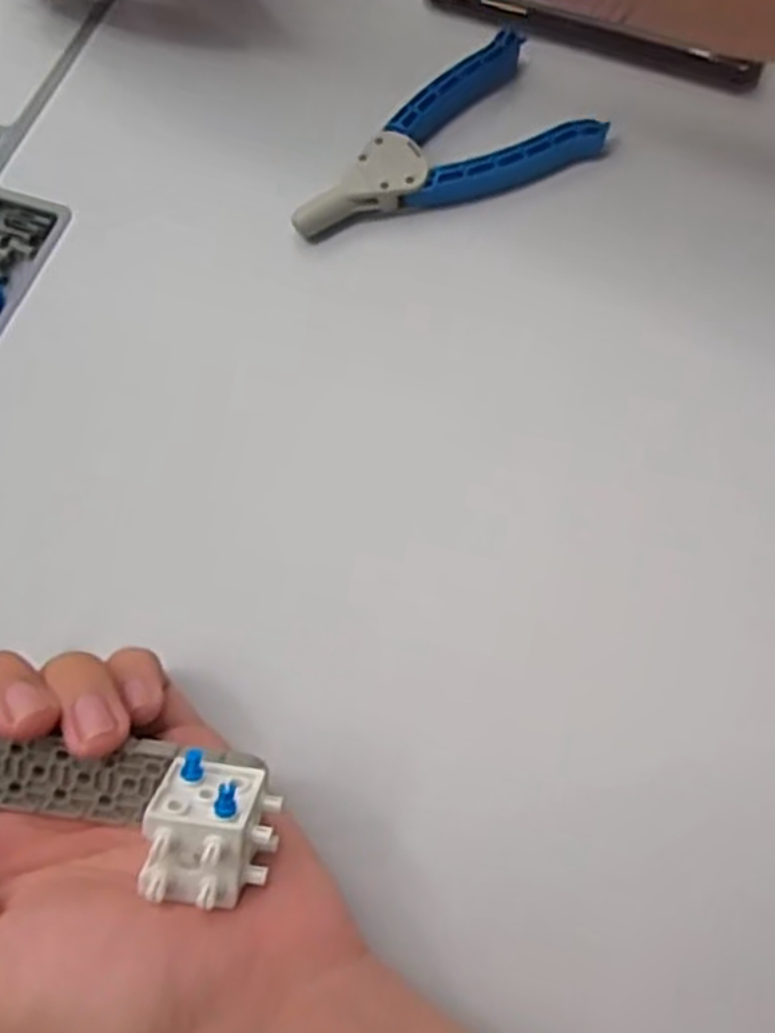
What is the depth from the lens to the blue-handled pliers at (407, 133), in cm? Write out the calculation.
Edge pixels: (291, 222), (520, 57)
Real size parallel to the image plane ≈ 11.8 cm
Size in the image = √((520 - 291)² + (222 - 57)²) = 282 px
Focal length ≈ 900 px
Distance from the camera = focal length · real size / size in the image = 900 · 11.8 / 282 = 37.7 cm
